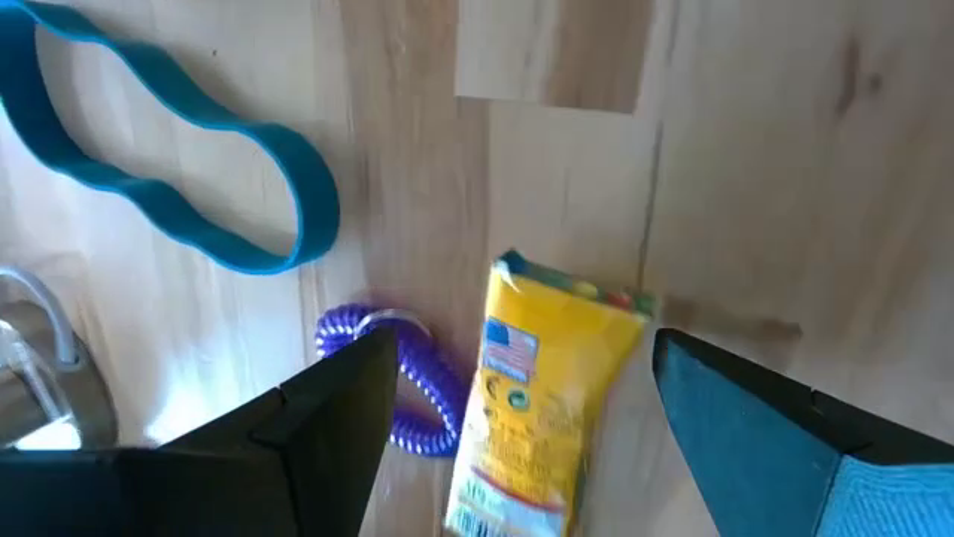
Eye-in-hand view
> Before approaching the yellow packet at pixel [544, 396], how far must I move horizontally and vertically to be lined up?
About 0.005 m right and 0.009 m down.
